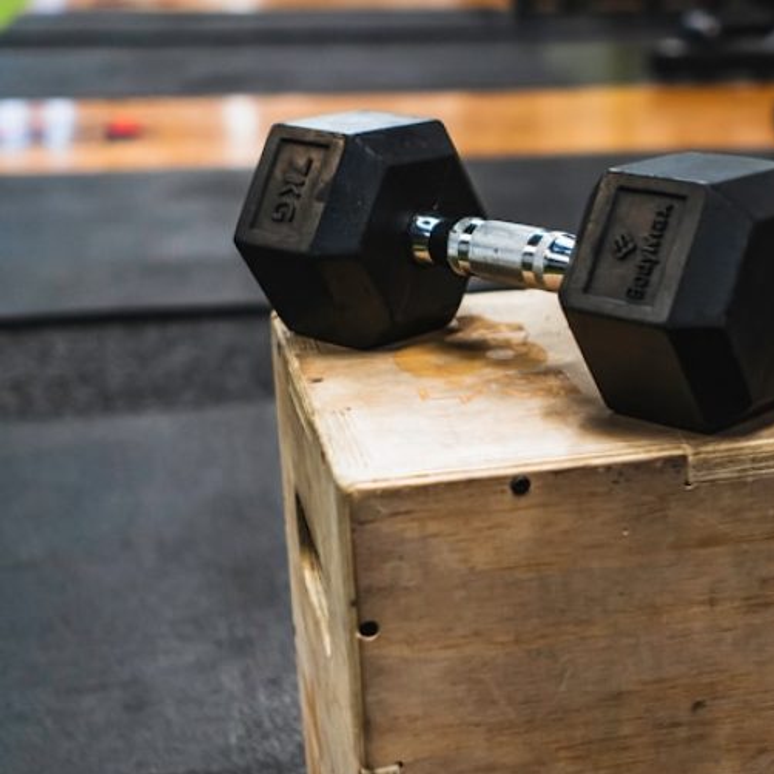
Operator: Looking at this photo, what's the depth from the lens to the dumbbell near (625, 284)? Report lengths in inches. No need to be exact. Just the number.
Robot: 36
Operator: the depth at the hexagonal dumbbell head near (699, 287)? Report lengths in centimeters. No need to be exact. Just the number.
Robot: 91
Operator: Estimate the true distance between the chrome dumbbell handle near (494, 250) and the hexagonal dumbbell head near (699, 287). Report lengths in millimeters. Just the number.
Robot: 134
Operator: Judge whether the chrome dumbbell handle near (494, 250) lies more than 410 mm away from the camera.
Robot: Yes
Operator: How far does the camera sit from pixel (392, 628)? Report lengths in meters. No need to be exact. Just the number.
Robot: 0.89
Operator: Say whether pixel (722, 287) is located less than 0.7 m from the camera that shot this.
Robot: No
